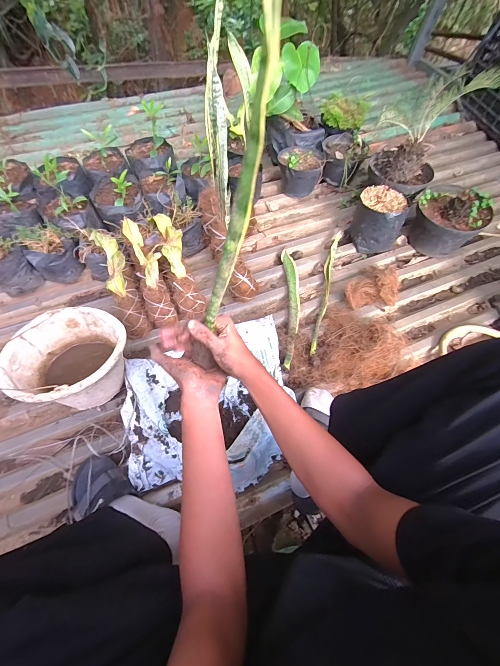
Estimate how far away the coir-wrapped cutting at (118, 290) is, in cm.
81.5
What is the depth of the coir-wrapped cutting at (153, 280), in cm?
83.1
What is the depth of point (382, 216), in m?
0.94
